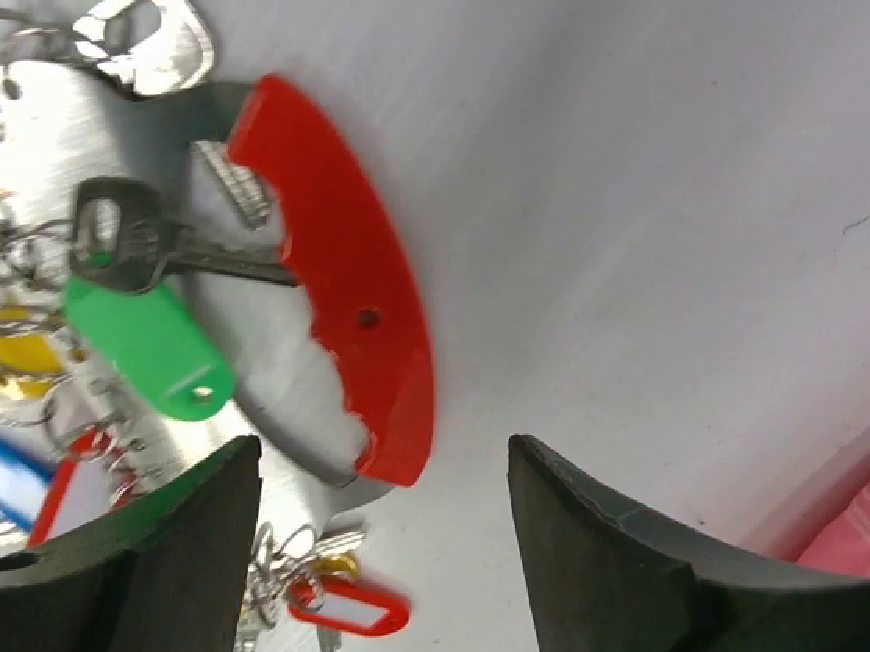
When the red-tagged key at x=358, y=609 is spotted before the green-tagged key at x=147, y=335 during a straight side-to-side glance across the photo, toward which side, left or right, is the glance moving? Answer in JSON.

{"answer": "left"}

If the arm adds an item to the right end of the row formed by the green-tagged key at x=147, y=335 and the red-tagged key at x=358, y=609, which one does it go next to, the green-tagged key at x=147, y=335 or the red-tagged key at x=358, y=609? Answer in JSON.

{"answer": "the red-tagged key"}

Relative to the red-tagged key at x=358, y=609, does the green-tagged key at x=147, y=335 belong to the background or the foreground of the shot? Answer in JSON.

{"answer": "the foreground"}

